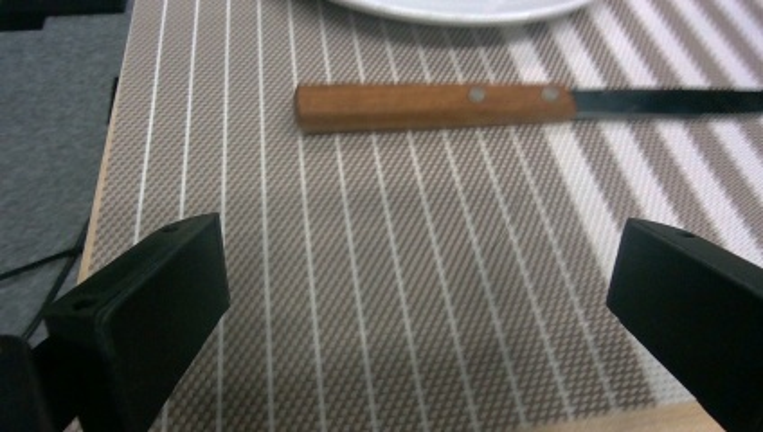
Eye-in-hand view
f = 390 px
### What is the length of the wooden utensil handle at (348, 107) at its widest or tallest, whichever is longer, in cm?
Roughly 10 cm.

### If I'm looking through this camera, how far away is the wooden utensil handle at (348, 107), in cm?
Roughly 13 cm.

